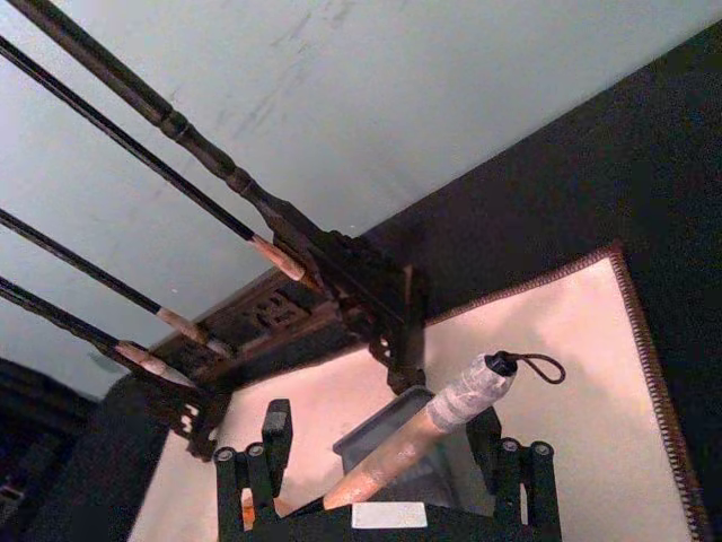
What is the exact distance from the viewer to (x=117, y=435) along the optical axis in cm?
67.8

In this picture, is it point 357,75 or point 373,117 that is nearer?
point 357,75

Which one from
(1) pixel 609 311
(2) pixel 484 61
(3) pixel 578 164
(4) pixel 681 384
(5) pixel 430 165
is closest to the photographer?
(4) pixel 681 384

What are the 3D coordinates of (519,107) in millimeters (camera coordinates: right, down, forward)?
(128, -130, 350)

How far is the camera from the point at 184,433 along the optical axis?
422 mm

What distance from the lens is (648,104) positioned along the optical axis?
286mm

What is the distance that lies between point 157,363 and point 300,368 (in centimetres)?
12.5

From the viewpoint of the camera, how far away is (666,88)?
0.926 ft

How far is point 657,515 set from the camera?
16.4 cm

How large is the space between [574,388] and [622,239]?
0.091 m

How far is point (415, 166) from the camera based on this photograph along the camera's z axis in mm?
407

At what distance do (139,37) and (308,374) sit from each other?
30.9 cm

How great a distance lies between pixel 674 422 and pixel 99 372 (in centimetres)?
95.1

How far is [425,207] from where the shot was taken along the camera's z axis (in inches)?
16.31

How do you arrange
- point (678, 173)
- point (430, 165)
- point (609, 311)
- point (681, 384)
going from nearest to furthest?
point (681, 384) → point (609, 311) → point (678, 173) → point (430, 165)

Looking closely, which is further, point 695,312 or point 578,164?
point 578,164

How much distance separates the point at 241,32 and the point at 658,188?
0.307 m

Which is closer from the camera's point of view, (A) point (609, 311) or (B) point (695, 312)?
(B) point (695, 312)

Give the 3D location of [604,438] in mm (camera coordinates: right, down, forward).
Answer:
(107, 73, 191)

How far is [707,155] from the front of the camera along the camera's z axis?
0.236 meters

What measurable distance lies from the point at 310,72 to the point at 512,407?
28.9 centimetres

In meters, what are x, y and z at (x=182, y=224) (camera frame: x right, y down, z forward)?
(-0.204, -0.055, 0.514)

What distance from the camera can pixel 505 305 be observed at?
272 millimetres
